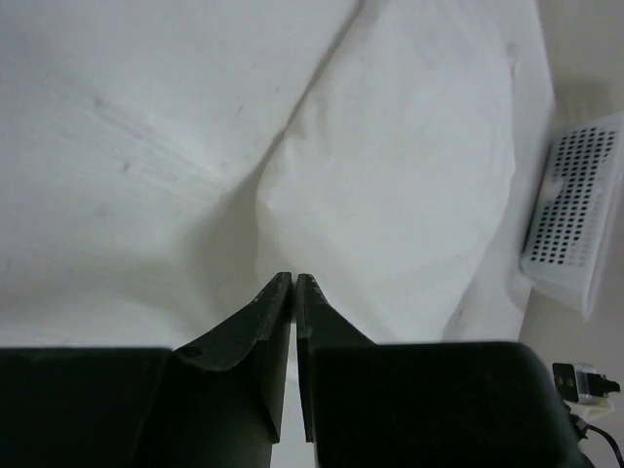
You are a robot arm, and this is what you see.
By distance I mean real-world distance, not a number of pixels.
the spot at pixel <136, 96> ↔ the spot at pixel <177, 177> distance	3.7 cm
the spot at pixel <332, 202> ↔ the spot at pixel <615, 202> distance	85.1 cm
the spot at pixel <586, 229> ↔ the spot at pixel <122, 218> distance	67.5 cm
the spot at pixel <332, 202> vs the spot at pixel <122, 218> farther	the spot at pixel <332, 202>
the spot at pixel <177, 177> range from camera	17.1 cm
